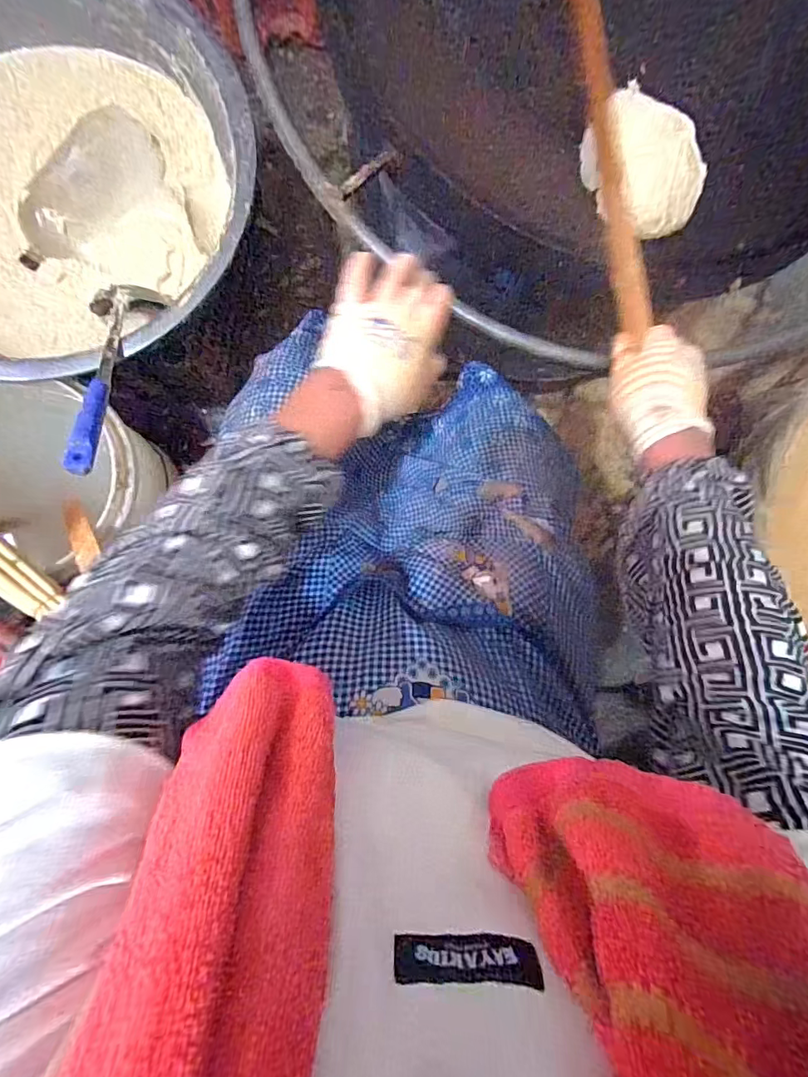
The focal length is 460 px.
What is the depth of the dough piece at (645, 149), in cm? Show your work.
Edge pixels: (584, 130), (697, 205)
Actual span ~ 12.4 cm
Span in the image = sqrt((697 - 584)**2 + (205 - 130)**2) = 136 px
Depth = focal length * actual span / span in the image = 460 * 12.4 / 136 = 41.9 cm
